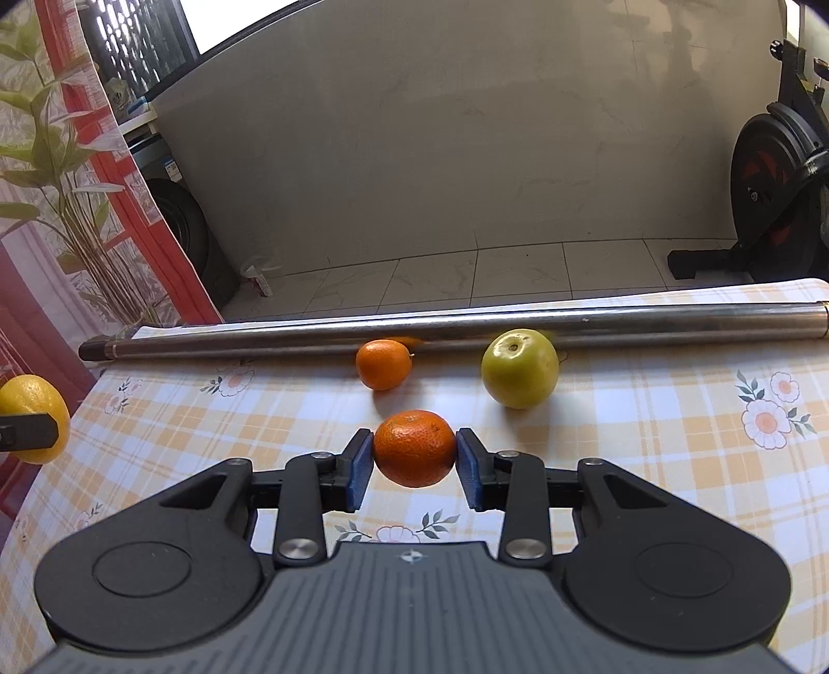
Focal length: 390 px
### gripper aperture needed for the yellow fruit at column 519, row 366? [inches] A rough figure will do. Say it as you would aloud.
Two inches

### Let me check the distance from the orange at column 413, row 443 to the yellow fruit at column 519, row 366. [inches] A rough figure will do. Say it as you would aloud.
Four inches

### How far back from the lens is the yellow fruit at column 519, row 366? [inches] A rough figure will do. Say it as you would aloud.
Eight inches

